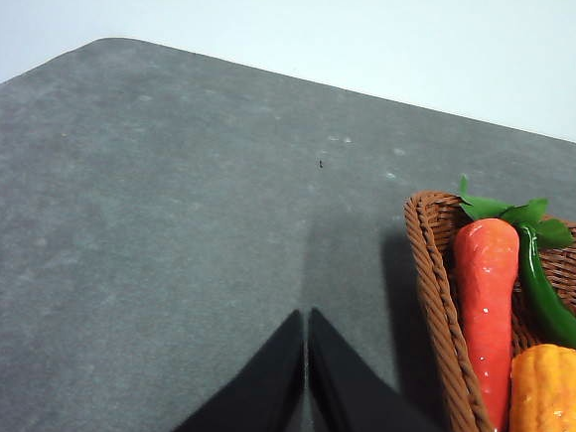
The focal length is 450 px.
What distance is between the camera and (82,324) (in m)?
0.26

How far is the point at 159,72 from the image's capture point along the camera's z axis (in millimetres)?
614

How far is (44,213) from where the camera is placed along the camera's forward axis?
332 millimetres

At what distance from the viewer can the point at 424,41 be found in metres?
0.67

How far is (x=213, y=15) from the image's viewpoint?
2.249 ft

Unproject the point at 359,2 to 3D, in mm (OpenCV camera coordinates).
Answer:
(104, -312, 654)

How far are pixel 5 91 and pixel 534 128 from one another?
0.74 metres

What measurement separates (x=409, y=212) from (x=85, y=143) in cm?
29.8

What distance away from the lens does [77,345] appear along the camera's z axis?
24.8 cm

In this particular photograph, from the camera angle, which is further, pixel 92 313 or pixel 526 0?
pixel 526 0

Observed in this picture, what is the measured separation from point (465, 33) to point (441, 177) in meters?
0.28

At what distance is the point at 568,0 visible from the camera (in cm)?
62.1

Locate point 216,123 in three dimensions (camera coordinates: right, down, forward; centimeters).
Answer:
(-8.0, -10.5, 51.6)

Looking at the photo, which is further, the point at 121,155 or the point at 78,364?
the point at 121,155

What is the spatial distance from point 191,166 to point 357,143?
0.22 m

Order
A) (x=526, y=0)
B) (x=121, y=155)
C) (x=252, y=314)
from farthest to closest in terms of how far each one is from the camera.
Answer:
(x=526, y=0) > (x=121, y=155) > (x=252, y=314)

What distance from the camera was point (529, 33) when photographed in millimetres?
650

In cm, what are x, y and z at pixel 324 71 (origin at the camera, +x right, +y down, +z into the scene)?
(5.8, -23.0, 71.3)

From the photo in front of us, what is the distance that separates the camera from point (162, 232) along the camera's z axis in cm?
33.8

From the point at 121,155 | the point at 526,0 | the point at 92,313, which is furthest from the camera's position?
the point at 526,0

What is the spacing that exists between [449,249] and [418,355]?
0.270 feet

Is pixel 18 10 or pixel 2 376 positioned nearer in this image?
pixel 2 376

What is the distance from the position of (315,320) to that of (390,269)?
24.0 centimetres
